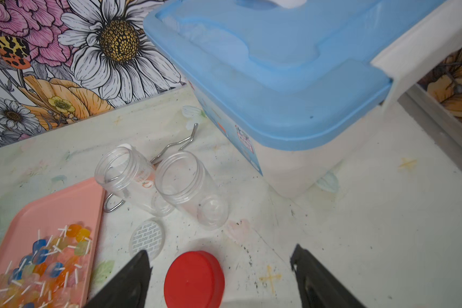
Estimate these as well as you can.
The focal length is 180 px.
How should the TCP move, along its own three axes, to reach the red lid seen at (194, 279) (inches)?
left by 1.4, down by 5.2, forward by 2.6

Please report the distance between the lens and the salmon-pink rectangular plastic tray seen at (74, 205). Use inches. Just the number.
14.4

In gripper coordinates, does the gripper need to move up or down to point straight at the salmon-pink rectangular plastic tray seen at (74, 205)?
down

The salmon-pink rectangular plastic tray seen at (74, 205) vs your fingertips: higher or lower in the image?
higher

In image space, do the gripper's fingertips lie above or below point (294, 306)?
above

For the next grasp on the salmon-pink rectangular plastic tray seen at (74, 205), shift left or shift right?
left

